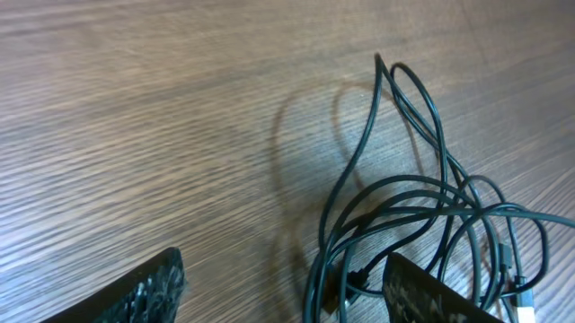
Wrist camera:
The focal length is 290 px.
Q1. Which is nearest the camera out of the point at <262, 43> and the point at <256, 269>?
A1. the point at <256, 269>

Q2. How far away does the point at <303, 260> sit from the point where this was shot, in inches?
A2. 6.5 inches

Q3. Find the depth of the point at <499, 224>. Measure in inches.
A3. 9.2 inches

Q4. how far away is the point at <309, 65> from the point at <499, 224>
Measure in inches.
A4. 7.9 inches

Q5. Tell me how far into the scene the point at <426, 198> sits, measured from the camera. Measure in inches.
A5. 8.2 inches

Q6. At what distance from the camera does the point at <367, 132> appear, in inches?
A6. 7.8 inches

